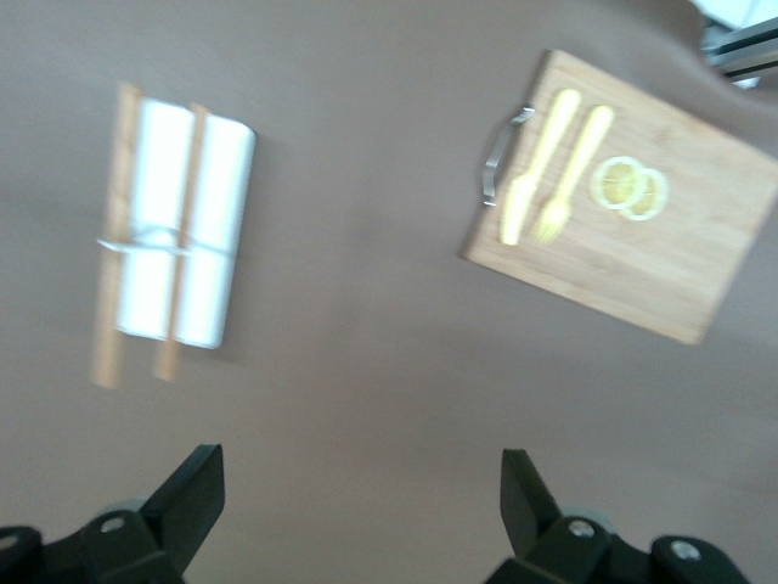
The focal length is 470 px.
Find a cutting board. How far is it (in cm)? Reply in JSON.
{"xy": [660, 273], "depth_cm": 57.9}
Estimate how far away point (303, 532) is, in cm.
60.6
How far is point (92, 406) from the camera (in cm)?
52.8
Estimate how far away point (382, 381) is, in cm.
57.1
